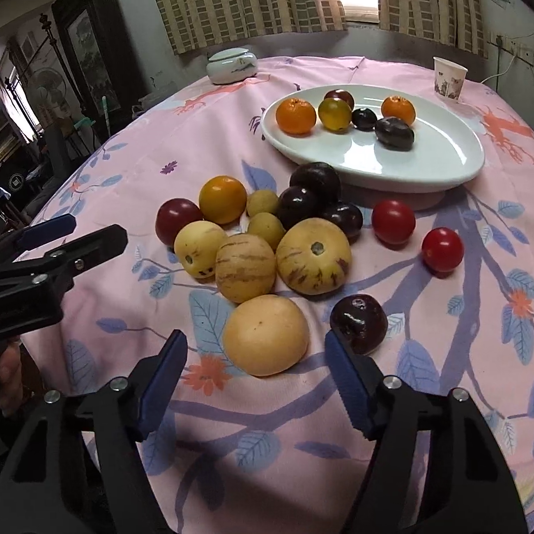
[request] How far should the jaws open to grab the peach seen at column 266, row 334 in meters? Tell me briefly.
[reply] 0.045m
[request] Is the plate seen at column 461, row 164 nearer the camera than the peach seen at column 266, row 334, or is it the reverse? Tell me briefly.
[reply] It's the peach.
